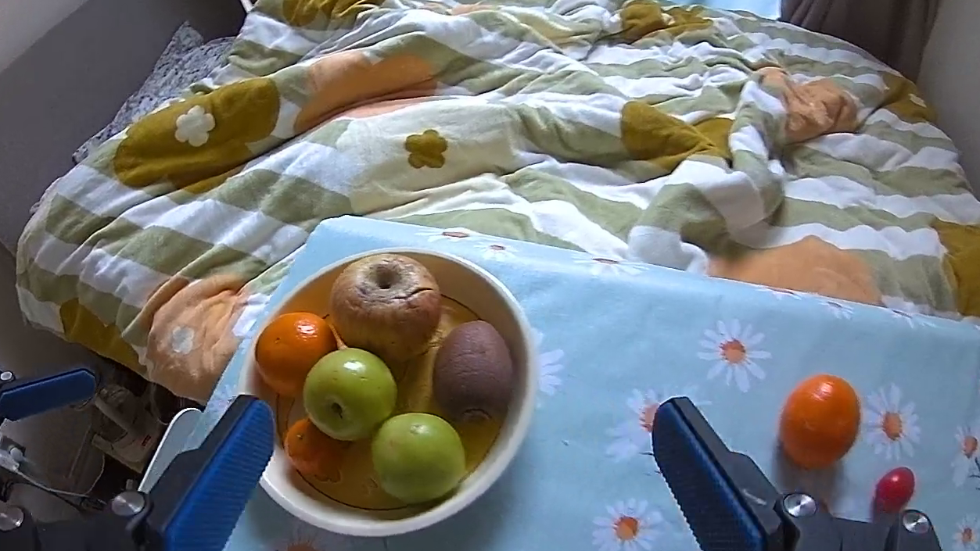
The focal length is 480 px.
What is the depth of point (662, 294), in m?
0.328
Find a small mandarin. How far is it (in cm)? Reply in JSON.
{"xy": [294, 342], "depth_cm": 28.8}
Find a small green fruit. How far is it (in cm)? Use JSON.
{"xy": [416, 452], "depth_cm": 23.7}
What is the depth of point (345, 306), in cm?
28.3
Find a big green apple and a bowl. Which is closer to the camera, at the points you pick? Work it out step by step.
Big green apple: pixel (350, 388), depth ~ 25.2 cm
Bowl: pixel (472, 292), depth ~ 32.8 cm
Compare the depths: 25.2 < 32.8
Closer to the camera: big green apple
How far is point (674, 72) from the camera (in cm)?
81.2
